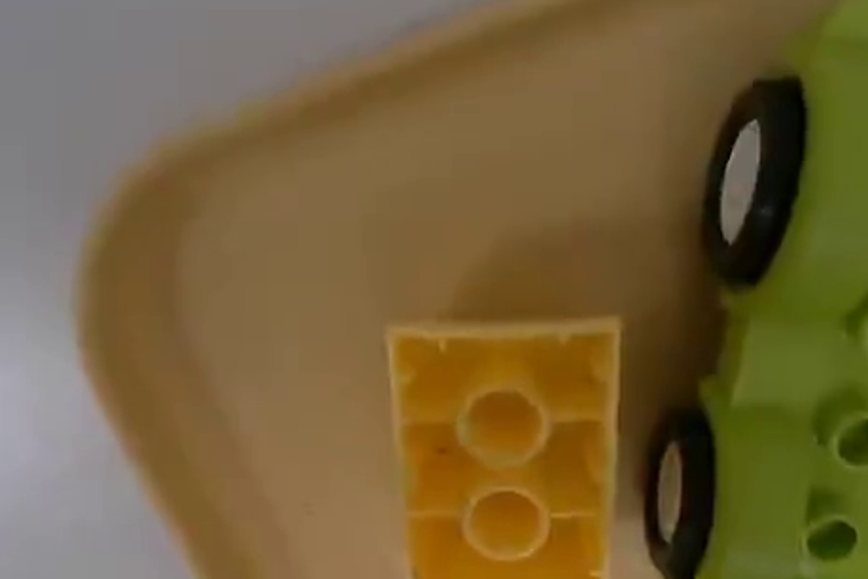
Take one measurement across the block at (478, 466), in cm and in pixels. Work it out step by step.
Physical size ≈ 3.1 cm
Edges: (401, 466), (615, 466)
Size in pixels = 615 − 401 = 214 px
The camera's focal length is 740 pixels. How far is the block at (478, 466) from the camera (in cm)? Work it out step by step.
Distance = focal length × physical size ÷ size in pixels = 740 × 3.1 ÷ 214 = 10.7 cm
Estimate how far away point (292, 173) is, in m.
0.124
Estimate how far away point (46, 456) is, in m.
0.148
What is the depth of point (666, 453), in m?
0.122
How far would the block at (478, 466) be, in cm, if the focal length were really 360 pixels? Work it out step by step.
Distance = focal length × physical size ÷ size in pixels = 360 × 3.1 ÷ 214 = 5.2 cm
